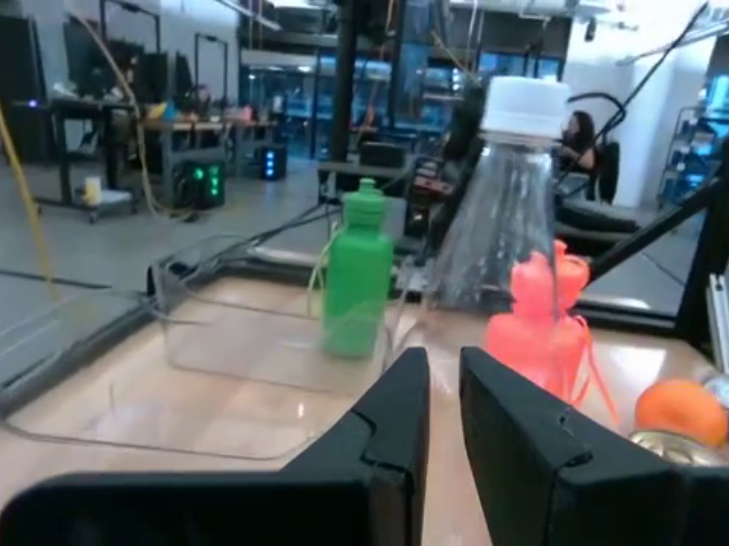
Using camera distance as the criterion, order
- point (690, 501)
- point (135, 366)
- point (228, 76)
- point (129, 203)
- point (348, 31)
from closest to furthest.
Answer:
point (690, 501)
point (135, 366)
point (348, 31)
point (129, 203)
point (228, 76)

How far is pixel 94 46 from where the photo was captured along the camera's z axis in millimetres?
4074

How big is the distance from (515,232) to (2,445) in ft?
0.978

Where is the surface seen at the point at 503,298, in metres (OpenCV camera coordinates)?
(0.059, 0.011, 0.204)

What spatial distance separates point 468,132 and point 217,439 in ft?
1.435

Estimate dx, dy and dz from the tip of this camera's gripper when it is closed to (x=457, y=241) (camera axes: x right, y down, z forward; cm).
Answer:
(2.3, -3.4, 9.9)

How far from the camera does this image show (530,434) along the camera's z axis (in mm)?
65

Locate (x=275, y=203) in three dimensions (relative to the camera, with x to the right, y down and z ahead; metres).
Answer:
(-0.907, -0.712, 5.154)

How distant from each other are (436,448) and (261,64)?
554.5cm

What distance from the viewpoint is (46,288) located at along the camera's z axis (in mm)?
2799

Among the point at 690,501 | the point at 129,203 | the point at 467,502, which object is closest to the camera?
the point at 690,501

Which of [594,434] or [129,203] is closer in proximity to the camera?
[594,434]

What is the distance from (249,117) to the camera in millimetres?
5279

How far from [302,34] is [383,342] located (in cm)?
534.8

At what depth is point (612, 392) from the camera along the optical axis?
1.767 feet

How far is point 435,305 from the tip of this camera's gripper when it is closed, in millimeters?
112

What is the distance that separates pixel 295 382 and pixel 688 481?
1.609 ft

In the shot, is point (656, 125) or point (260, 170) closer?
point (656, 125)

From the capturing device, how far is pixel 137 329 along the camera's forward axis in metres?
0.577

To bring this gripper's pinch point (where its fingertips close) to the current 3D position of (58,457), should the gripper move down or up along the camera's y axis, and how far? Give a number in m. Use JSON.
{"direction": "down", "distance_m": 0.085}

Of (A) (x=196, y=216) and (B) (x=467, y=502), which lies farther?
(A) (x=196, y=216)

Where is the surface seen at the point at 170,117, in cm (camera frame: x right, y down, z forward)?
(-169.1, -136.5, 442.6)

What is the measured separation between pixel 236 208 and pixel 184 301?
4441 millimetres

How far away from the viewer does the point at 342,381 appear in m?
0.515

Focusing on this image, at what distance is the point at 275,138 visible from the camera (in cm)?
549.4

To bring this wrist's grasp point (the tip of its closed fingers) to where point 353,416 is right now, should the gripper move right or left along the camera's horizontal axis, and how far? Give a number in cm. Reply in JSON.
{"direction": "left", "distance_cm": 1.9}

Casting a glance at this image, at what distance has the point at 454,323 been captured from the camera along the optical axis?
0.704ft
